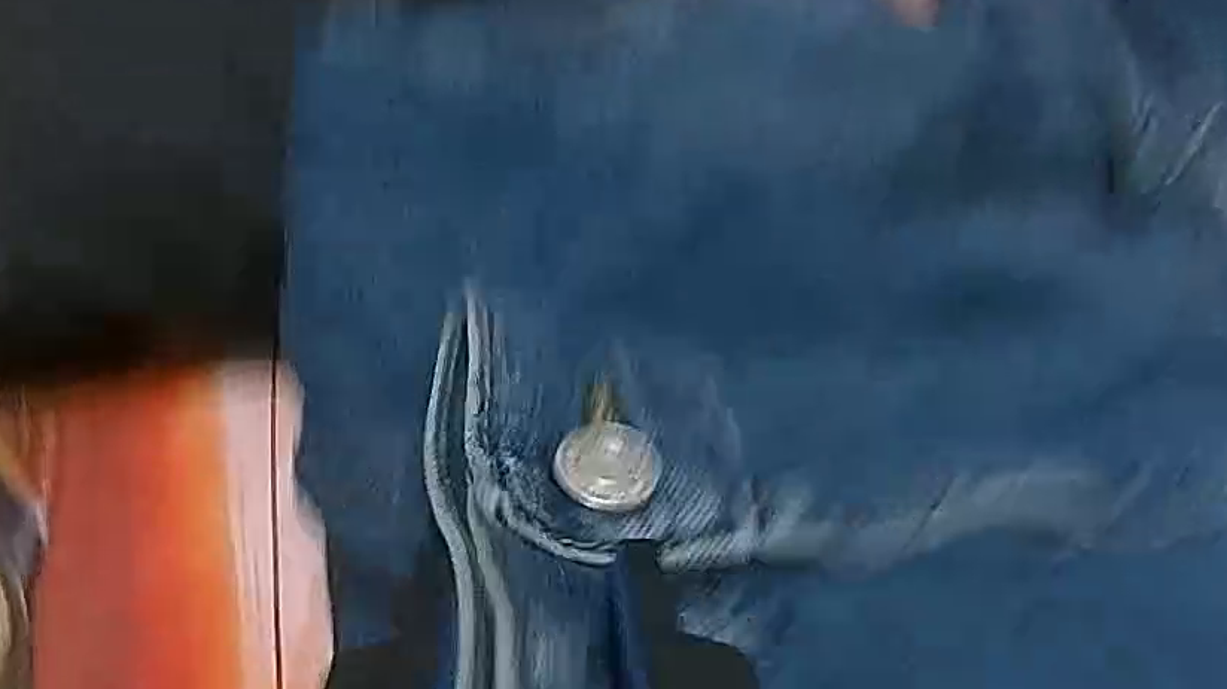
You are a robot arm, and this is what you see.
* **the metal button near [605, 465] physical width:** 1.7 cm
* **nearer item, the black garment near [118, 55] vs the metal button near [605, 465]:** The metal button
* **the jacket near [535, 517] z distance from camera:** 13.7 cm
* **dist the metal button near [605, 465] to the jacket near [535, 517]:** 1.4 cm
